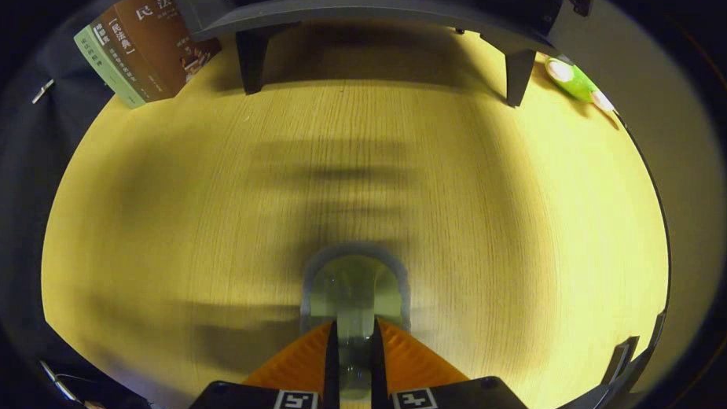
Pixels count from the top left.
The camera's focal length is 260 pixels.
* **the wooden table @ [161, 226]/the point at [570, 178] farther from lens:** the point at [570, 178]
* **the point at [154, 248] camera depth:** 17.4 cm
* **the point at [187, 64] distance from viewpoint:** 25.0 cm
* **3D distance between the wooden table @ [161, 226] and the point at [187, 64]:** 27.3 cm
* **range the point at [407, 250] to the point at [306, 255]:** 7.6 cm
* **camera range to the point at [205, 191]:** 20.1 cm
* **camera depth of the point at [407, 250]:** 19.2 cm
